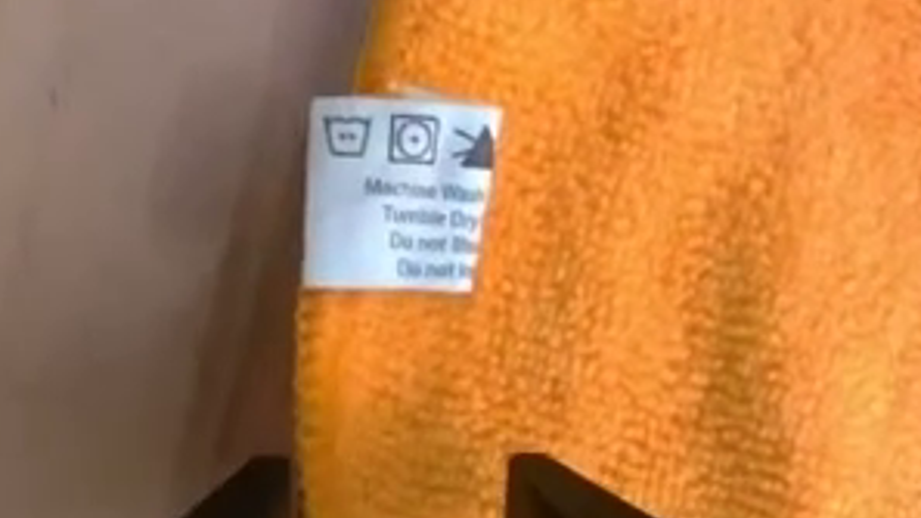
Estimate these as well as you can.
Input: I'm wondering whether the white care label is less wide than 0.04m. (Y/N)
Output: Y
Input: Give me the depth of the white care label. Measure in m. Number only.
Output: 0.102
